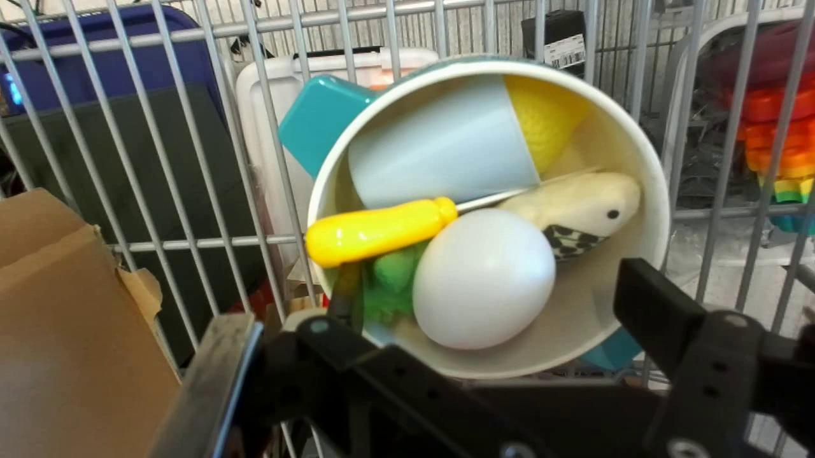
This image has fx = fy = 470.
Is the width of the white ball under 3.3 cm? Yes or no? no
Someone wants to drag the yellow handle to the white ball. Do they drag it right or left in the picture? right
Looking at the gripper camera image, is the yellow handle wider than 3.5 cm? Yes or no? no
